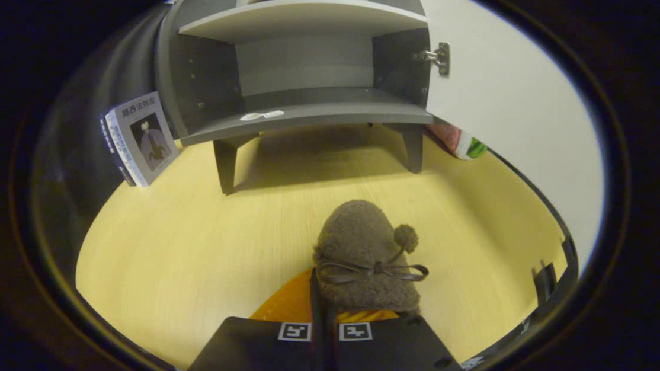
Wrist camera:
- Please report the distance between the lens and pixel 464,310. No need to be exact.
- Approximately 5 in.
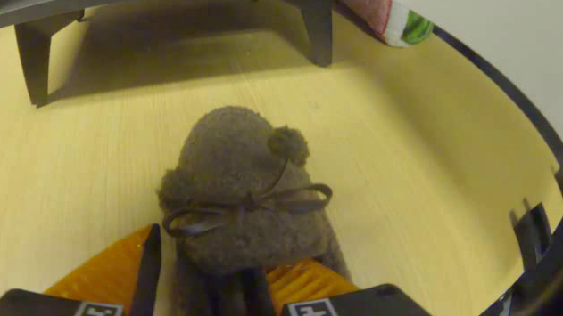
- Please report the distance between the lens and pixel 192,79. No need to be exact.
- Approximately 11 in.
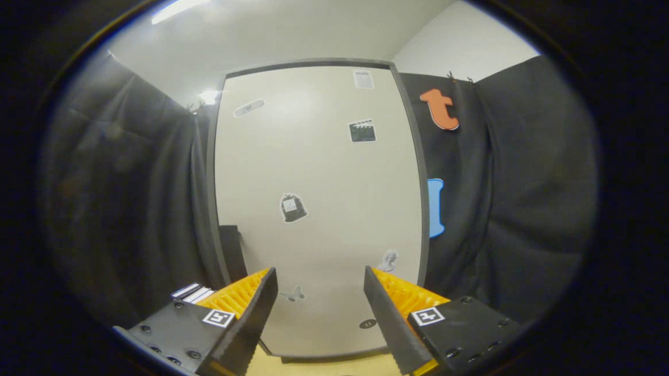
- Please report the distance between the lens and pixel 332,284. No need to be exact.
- Approximately 11 in.
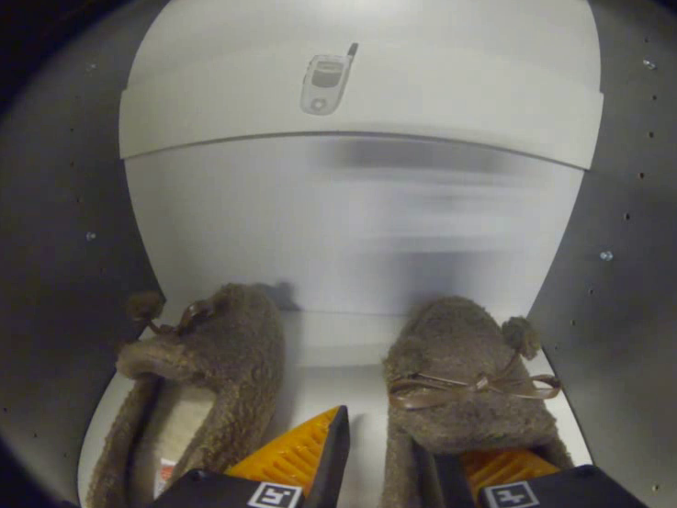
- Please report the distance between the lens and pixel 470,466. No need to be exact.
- Approximately 3 in.
